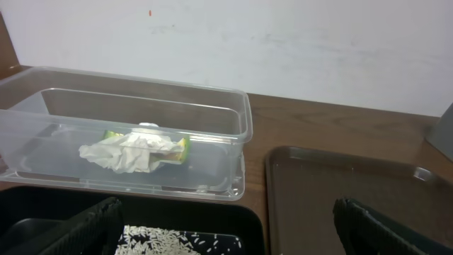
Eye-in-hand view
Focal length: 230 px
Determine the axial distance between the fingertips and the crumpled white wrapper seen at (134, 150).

Estimated 16.0 centimeters.

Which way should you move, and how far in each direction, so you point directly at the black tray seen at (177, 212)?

Needs 5.5 centimeters to the left and 11.9 centimeters down to point at the black tray seen at (177, 212).

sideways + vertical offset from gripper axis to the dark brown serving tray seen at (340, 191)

The in-plane displacement from the gripper axis to the dark brown serving tray seen at (340, 191) amounts to 16.8 centimeters to the right and 16.3 centimeters down.

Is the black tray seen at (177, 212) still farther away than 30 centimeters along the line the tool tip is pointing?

no

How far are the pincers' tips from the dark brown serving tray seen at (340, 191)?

The fingertips are 30.4 centimeters from the dark brown serving tray seen at (340, 191).

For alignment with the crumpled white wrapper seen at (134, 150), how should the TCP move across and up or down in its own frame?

The sideways and vertical offset from the gripper's axis to the crumpled white wrapper seen at (134, 150) is 10.9 centimeters to the left and 7.0 centimeters down.

